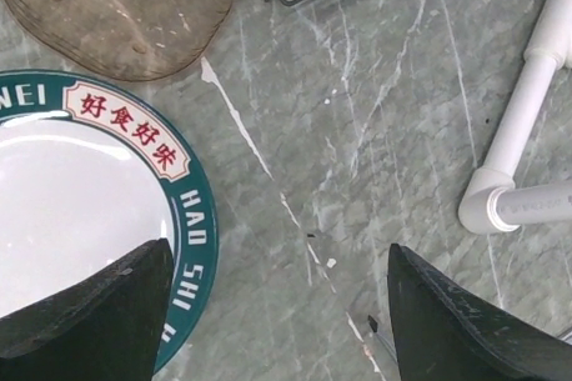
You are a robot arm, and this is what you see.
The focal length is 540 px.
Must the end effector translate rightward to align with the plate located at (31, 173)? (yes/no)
No
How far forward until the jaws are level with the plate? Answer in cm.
13.0 centimeters
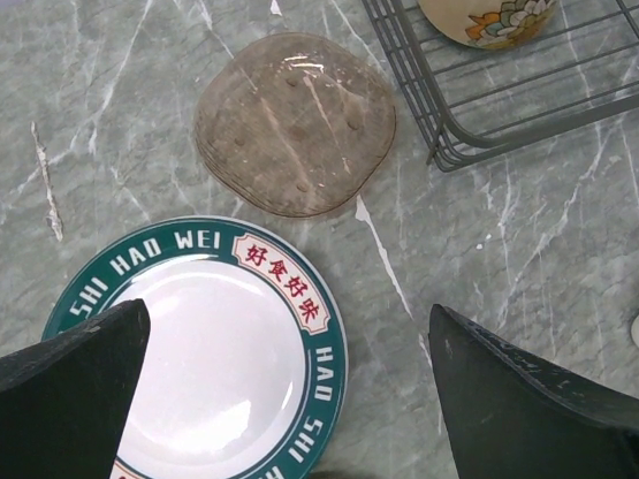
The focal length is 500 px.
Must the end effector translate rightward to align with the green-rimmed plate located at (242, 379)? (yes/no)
No
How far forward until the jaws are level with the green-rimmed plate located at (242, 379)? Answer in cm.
6.7 centimeters
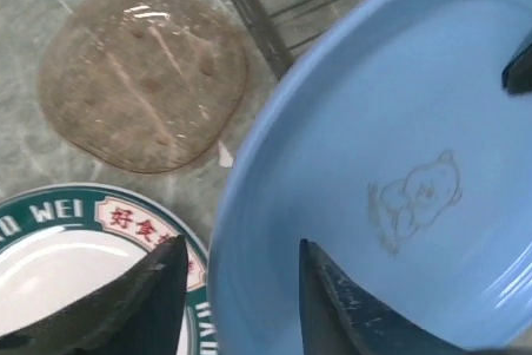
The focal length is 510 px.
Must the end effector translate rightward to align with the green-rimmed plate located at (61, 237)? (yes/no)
No
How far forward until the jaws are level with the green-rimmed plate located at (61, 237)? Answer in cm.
10.7 centimeters
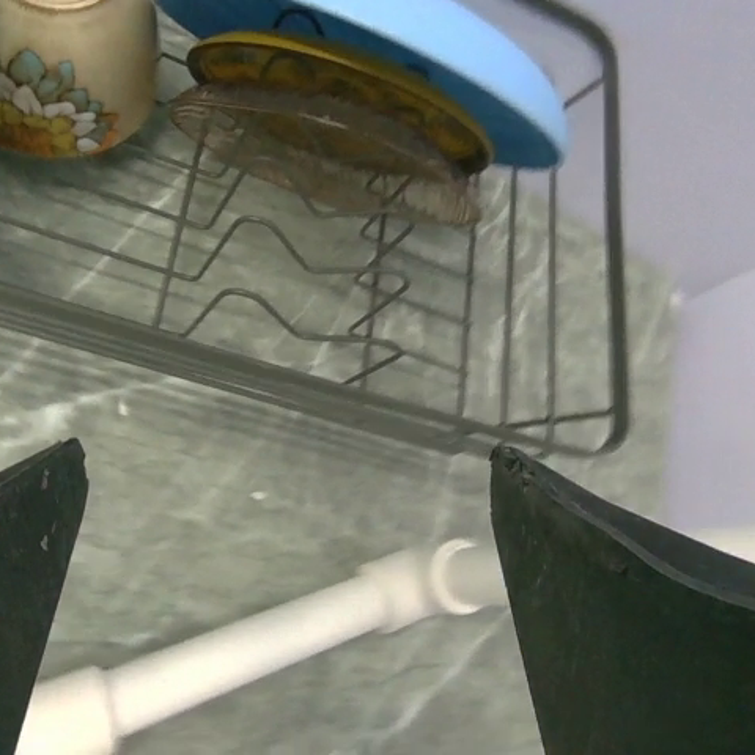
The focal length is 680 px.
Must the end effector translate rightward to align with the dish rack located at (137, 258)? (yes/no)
No
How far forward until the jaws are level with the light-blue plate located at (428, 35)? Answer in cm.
14.8 centimeters
